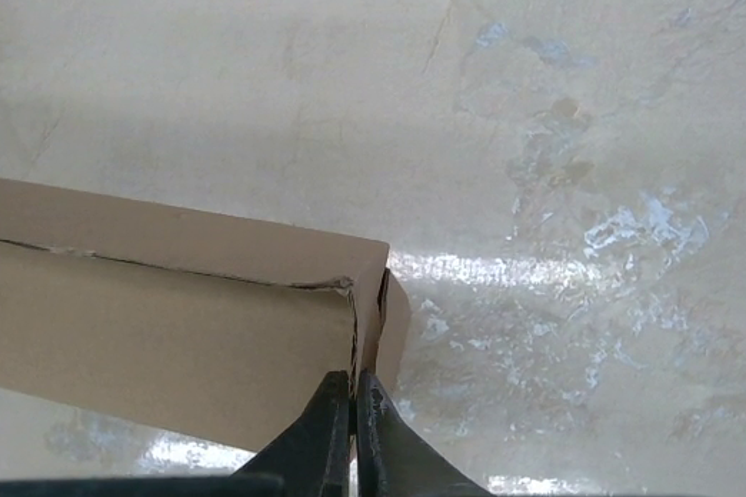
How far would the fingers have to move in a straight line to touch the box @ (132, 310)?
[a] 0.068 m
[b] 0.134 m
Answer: a
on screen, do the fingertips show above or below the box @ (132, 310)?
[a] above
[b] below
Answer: b
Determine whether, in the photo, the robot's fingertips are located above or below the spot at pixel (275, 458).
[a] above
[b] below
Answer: a
